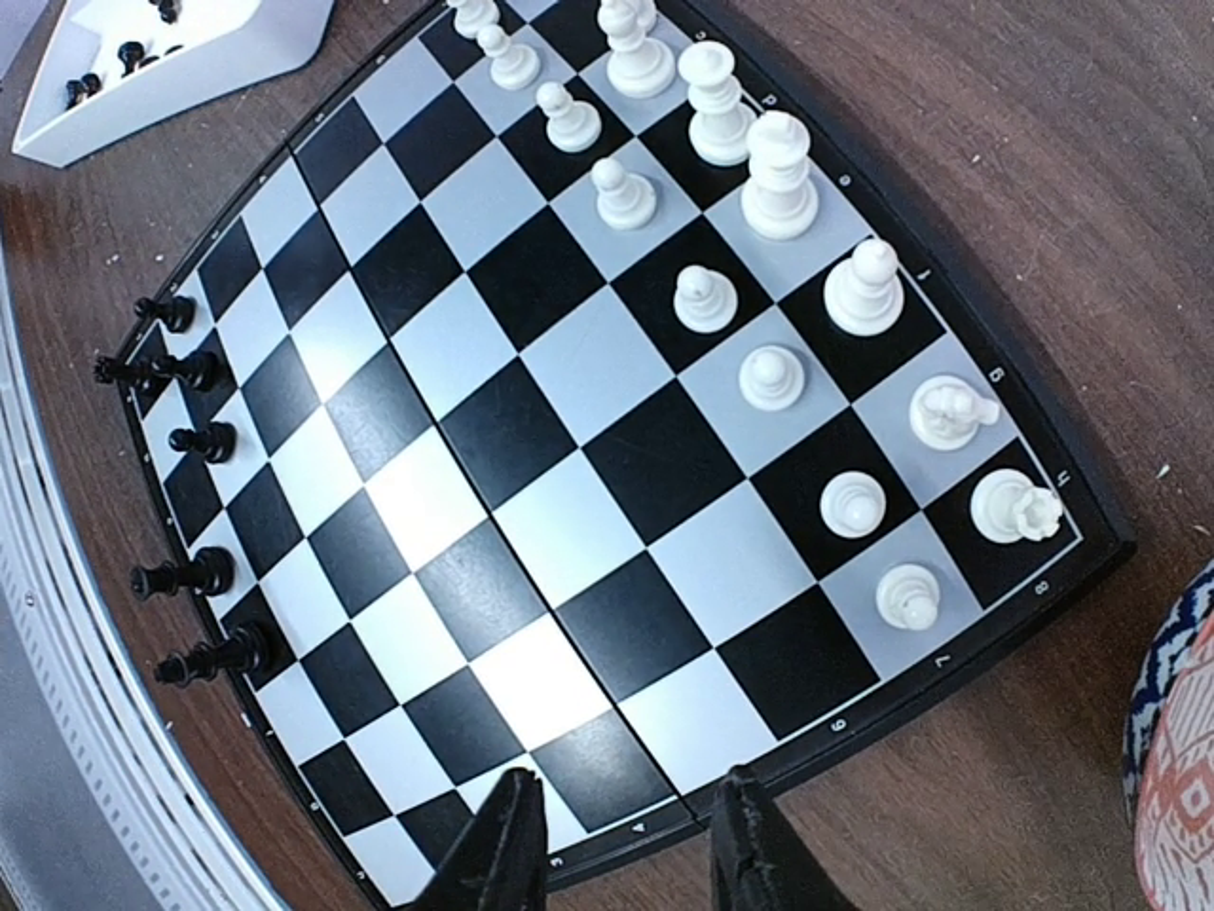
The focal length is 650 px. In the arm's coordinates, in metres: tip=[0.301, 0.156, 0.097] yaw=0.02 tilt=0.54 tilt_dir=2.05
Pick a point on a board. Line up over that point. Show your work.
Board: at (516, 526)
Going straight down, the gripper lands at: (696, 676)
Error right in the image ~ -0.048 m
Error up in the image ~ 0.040 m
Image right, in the arm's axes = (cos(yaw), sin(yaw)) = (cos(0.02), sin(0.02)) = (1.000, 0.020)
Image up, in the arm's axes = (-sin(yaw), cos(yaw)) = (-0.020, 1.000)
Move = error right * image right + error up * image up = -0.048 * (1.000, 0.020) + 0.040 * (-0.020, 1.000) = (-0.049, 0.039) m
Target = tip + move = (0.301, 0.156) + (-0.049, 0.039) = (0.252, 0.195) m
Length of the move = sqrt((-0.049)**2 + 0.039**2) = 0.063 m
Lined up before moving (within 0.02 m)? 0.063 >= 0.02, so no
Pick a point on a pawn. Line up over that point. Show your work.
Pawn: at (575, 124)
Going straight down, the gripper lands at: (696, 676)
Error right in the image ~ -0.027 m
Error up in the image ~ 0.152 m
Image right, in the arm's axes = (cos(yaw), sin(yaw)) = (cos(0.02), sin(0.02)) = (1.000, 0.020)
Image up, in the arm's axes = (-sin(yaw), cos(yaw)) = (-0.020, 1.000)
Move = error right * image right + error up * image up = -0.027 * (1.000, 0.020) + 0.152 * (-0.020, 1.000) = (-0.030, 0.151) m
Target = tip + move = (0.301, 0.156) + (-0.030, 0.151) = (0.271, 0.307) m
Length of the move = sqrt((-0.030)**2 + 0.151**2) = 0.154 m
Lined up before moving (within 0.02 m)? 0.154 >= 0.02, so no
